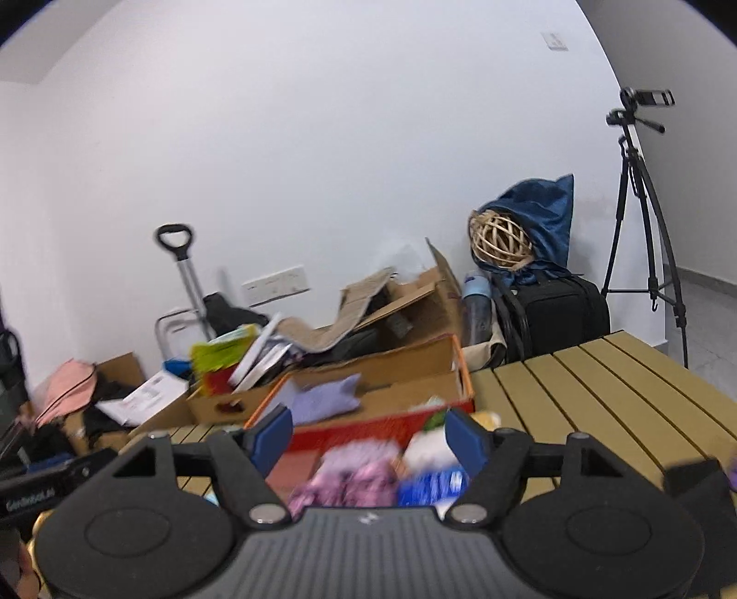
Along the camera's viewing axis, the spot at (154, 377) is 1110 mm out.
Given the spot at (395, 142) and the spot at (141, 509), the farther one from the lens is the spot at (395, 142).
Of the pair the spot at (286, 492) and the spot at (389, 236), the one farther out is the spot at (389, 236).
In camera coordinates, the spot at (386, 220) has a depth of 1103 mm.
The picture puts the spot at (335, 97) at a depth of 989 mm.
